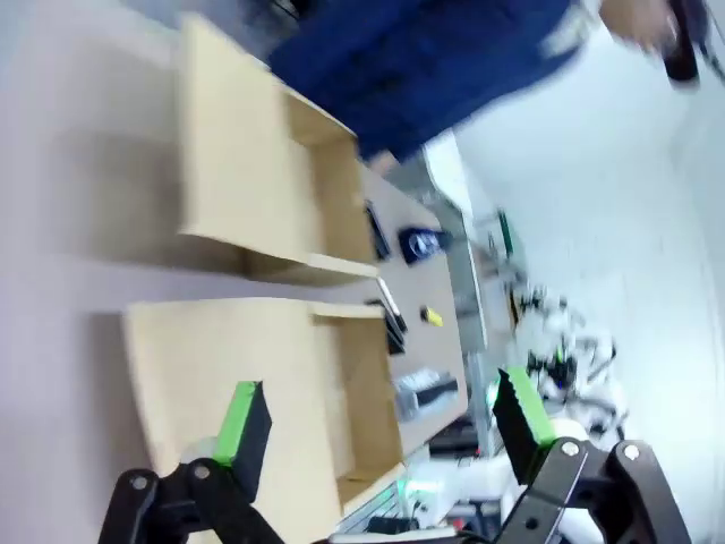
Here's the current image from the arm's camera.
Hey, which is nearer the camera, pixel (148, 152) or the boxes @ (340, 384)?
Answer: pixel (148, 152)
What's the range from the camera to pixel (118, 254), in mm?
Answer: The camera is 331 millimeters from pixel (118, 254).
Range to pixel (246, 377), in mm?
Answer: The depth is 337 millimeters.
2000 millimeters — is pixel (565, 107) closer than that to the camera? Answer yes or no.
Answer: No.
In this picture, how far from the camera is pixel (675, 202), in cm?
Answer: It's 279.9 centimeters away.
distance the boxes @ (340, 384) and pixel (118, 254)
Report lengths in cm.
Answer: 37.8 centimeters
